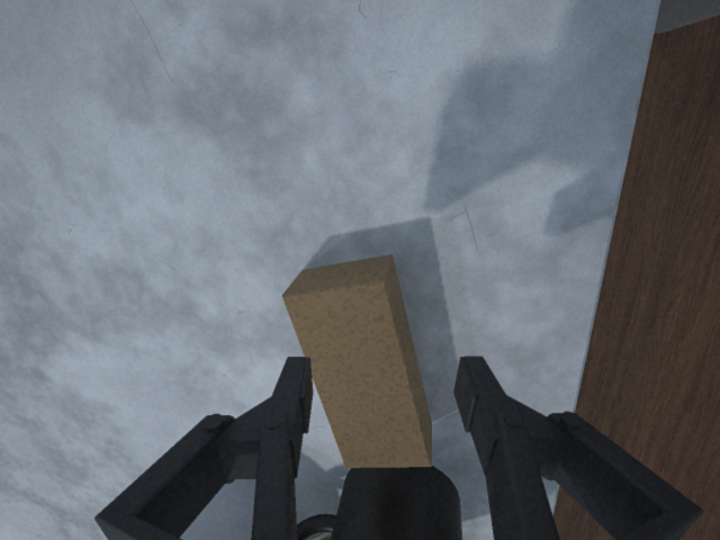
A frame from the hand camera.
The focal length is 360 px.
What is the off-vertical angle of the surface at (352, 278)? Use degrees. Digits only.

0

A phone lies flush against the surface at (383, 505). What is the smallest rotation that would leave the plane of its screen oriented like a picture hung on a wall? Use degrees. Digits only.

0

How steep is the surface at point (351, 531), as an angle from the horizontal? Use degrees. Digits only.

90

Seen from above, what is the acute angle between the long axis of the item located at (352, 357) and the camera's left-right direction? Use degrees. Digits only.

75

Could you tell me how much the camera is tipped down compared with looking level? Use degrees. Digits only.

63

